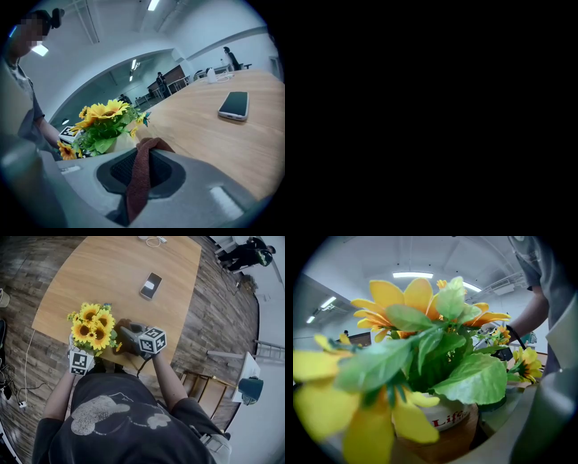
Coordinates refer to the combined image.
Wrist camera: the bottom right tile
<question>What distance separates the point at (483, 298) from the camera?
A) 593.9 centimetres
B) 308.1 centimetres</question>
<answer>B</answer>
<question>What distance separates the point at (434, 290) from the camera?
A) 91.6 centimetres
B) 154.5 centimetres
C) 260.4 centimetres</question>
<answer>C</answer>
